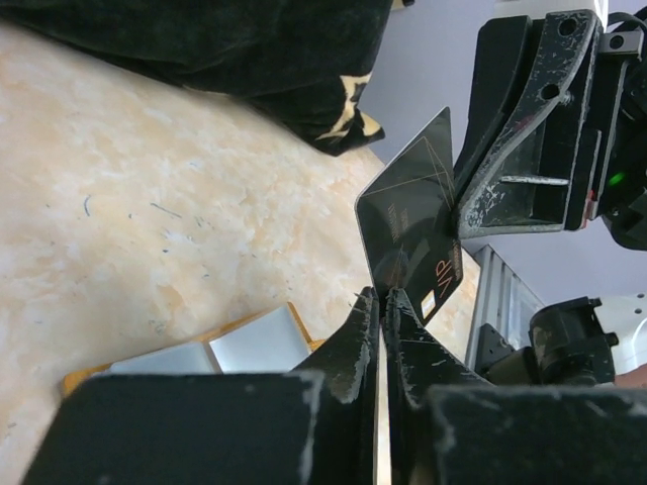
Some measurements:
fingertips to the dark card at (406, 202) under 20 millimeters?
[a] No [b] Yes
a
